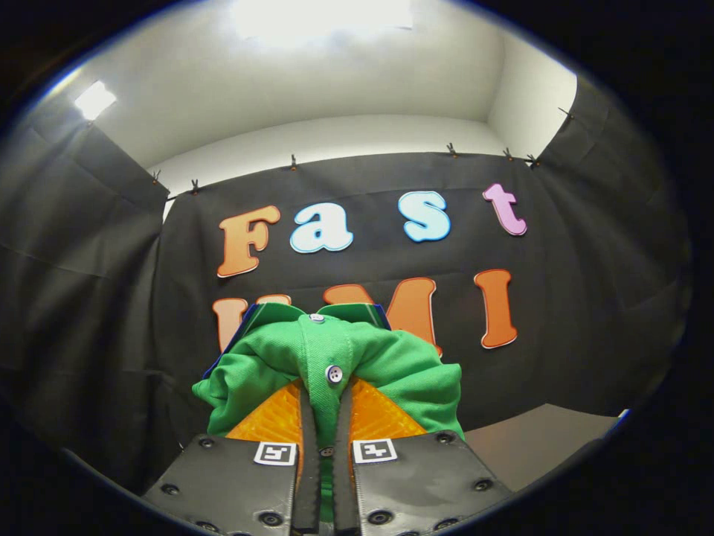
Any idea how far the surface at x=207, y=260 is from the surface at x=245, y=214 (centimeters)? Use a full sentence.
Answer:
A string stretched from the surface at x=207, y=260 to the surface at x=245, y=214 would measure 30.2 cm.
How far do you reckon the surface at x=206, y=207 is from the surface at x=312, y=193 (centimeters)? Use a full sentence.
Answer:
A string stretched from the surface at x=206, y=207 to the surface at x=312, y=193 would measure 58.2 cm.
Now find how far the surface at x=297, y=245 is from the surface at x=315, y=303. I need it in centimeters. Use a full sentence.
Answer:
The 3D distance between the surface at x=315, y=303 and the surface at x=297, y=245 comes to 28.3 cm.
